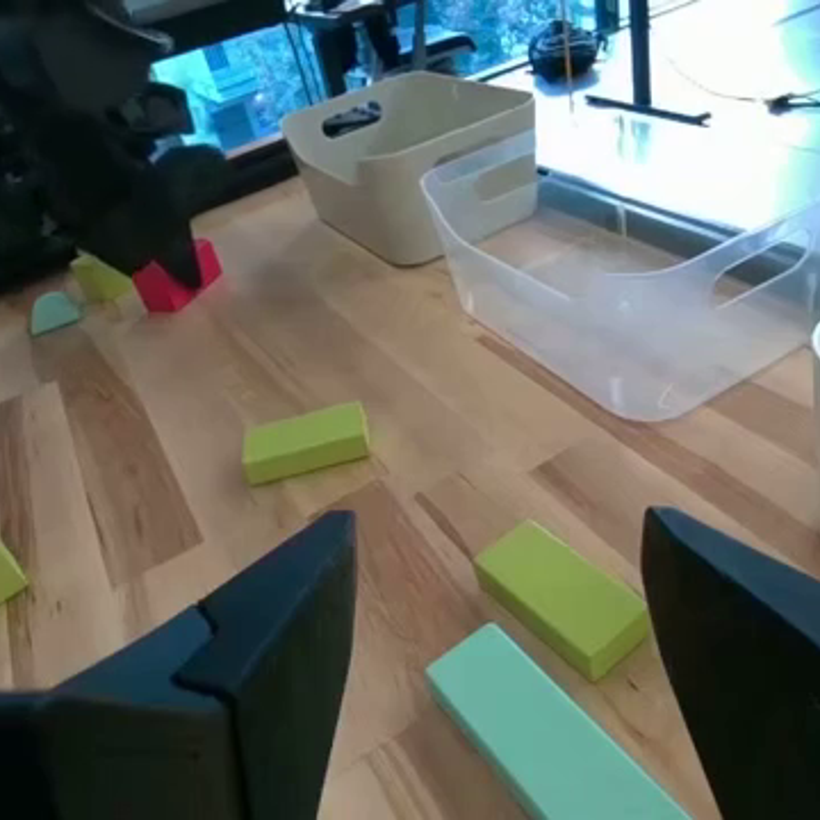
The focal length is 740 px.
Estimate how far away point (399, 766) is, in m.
0.23
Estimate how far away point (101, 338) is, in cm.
53.3
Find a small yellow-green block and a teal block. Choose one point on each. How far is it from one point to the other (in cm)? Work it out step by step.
Small yellow-green block: at (310, 443), depth ≈ 35.7 cm
Teal block: at (577, 782), depth ≈ 20.5 cm
Offset across the image ≈ 13.3 cm
Depth offset = 35.7 − 20.5 = 15.2 cm
Straight-line distance = √(offset across the image² + depth offset²) = √(13.3² + 15.2²) = 20.2 cm
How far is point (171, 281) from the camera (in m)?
0.54
